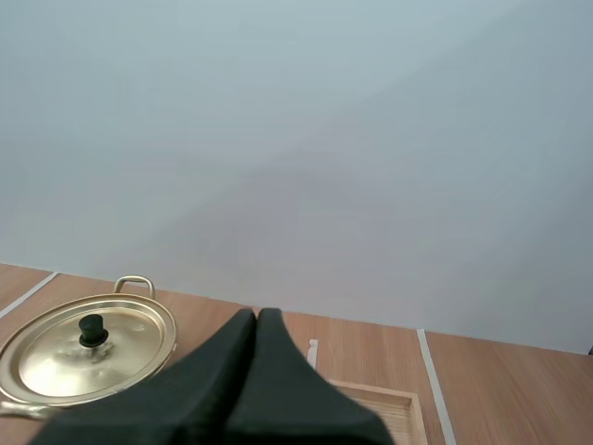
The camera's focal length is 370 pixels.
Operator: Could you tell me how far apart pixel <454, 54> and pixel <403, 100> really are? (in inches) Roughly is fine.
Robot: Looks like 3 in.
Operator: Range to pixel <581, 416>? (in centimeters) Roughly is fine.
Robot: Somewhere near 44 cm.
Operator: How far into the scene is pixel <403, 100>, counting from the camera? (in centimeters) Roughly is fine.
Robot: It's 43 cm away.
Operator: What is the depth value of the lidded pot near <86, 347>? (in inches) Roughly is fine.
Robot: I'd say 15 in.
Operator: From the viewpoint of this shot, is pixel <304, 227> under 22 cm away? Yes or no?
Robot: No.
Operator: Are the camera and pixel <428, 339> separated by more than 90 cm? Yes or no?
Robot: No.
